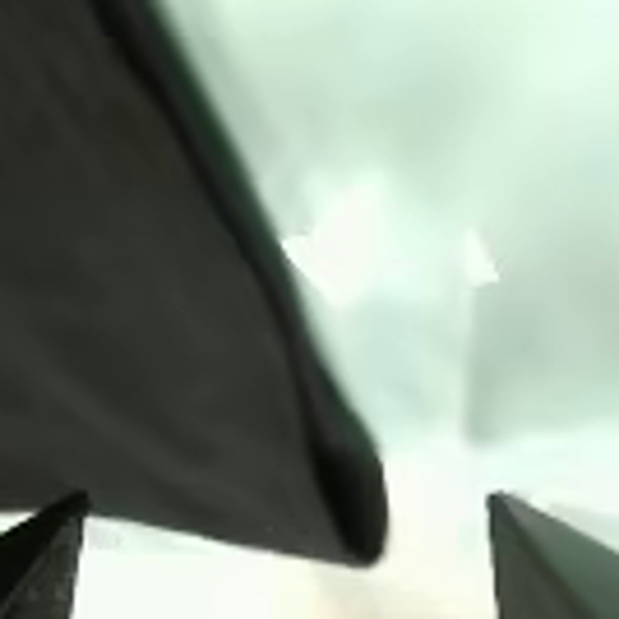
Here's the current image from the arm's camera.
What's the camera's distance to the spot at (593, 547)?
Roughly 6.6 inches

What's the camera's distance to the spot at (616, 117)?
Roughly 5.5 inches

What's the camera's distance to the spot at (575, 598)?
Roughly 6.1 inches

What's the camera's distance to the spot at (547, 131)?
Roughly 5.7 inches

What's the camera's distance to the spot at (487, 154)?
Roughly 6.0 inches

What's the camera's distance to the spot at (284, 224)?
Roughly 7.0 inches

